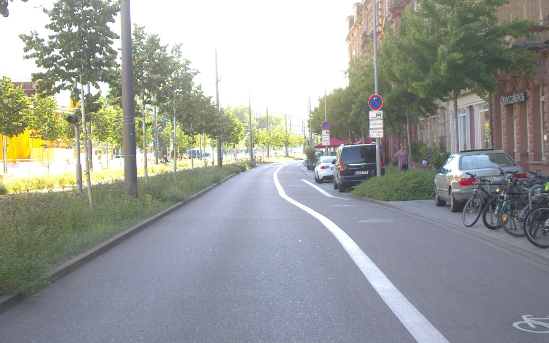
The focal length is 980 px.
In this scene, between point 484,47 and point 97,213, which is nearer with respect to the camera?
point 97,213

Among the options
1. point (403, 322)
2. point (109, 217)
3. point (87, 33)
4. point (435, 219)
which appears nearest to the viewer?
point (403, 322)

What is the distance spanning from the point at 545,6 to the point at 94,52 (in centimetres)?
2252

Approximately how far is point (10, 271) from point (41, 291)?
2.13 feet

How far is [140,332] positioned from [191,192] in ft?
90.1

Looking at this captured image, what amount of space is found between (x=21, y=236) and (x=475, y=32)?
2121 cm

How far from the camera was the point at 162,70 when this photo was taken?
31016mm

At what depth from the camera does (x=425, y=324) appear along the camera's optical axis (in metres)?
9.02

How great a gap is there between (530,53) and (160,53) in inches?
454

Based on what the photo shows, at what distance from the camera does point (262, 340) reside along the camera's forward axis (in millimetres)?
8273

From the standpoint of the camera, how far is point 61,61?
2177 cm

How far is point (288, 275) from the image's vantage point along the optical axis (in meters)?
12.6

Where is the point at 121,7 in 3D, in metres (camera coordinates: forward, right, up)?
(21.47, -3.32, 3.50)

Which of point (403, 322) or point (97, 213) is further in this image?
point (97, 213)

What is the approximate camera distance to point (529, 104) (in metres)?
40.7

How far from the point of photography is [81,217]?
19.0 metres

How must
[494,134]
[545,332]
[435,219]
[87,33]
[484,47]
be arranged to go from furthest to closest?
1. [494,134]
2. [484,47]
3. [435,219]
4. [87,33]
5. [545,332]

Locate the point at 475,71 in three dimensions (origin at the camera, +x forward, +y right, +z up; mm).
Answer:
(31488, 6517, 3088)

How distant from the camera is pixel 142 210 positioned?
22.9m

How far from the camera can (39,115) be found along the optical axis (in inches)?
2437

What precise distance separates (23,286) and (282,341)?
10.8 feet

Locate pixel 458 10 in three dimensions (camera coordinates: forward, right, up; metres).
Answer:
(31.49, 5.96, 5.04)

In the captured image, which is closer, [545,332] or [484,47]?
[545,332]
